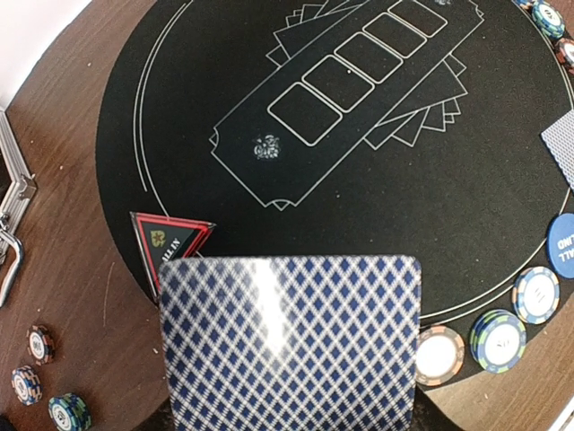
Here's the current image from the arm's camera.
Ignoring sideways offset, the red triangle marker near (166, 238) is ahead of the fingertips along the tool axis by 0.11m.
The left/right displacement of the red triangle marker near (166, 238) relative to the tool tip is 0.09m to the left.
